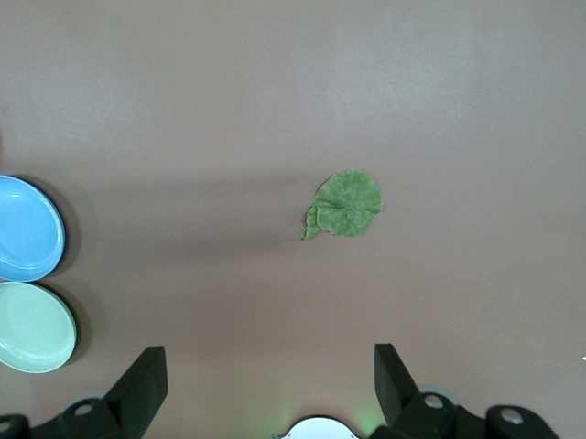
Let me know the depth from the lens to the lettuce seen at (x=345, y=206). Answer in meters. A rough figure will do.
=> 0.58 meters
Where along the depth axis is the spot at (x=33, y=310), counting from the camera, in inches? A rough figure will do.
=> 27 inches
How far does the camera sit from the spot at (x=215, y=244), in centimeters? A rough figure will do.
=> 62 centimeters
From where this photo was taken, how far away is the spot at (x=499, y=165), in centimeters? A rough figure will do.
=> 55 centimeters
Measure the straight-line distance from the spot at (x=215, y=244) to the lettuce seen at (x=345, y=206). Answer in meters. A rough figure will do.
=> 0.24 meters
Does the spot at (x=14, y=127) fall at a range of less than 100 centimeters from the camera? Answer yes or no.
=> yes
